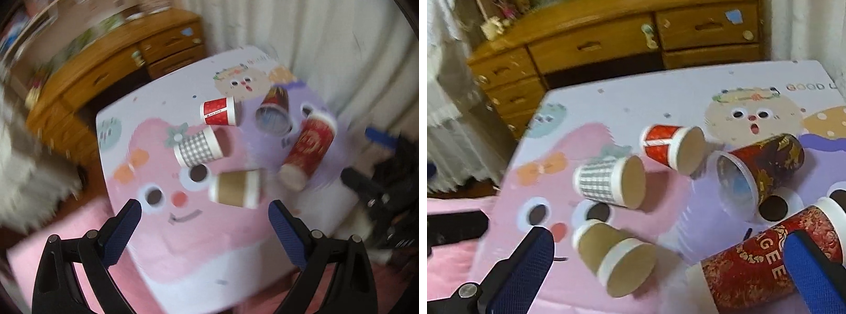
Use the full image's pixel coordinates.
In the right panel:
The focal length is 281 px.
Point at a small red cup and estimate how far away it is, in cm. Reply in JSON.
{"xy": [672, 145], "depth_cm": 40.0}
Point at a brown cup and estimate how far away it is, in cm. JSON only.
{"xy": [616, 260], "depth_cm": 29.2}
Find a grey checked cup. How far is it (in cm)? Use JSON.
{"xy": [605, 181], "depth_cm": 38.1}
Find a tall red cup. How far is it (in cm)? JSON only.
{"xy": [775, 259], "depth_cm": 25.2}
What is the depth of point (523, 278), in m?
0.084
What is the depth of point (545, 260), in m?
0.103
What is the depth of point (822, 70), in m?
0.556
